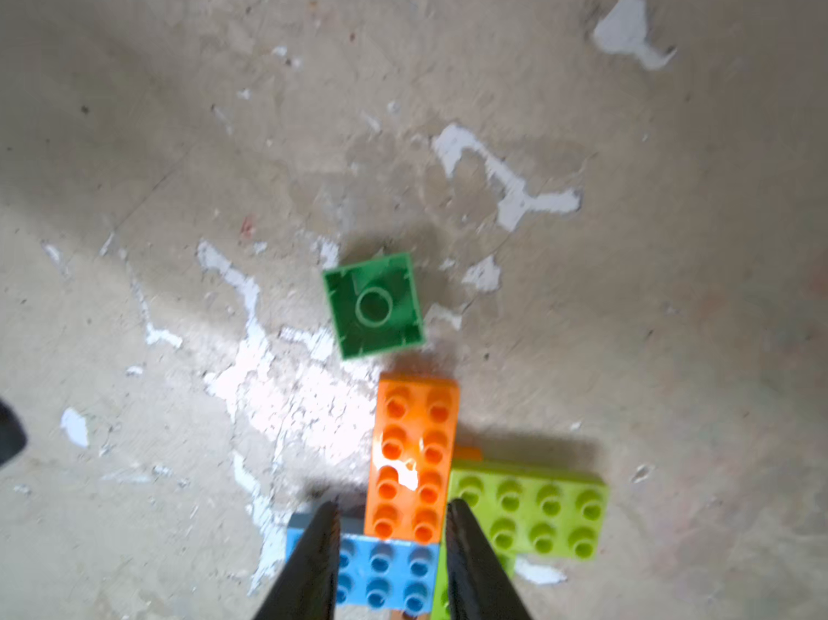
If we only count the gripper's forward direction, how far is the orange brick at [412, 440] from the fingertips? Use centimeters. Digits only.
4.6
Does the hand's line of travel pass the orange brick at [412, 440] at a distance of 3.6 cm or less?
yes
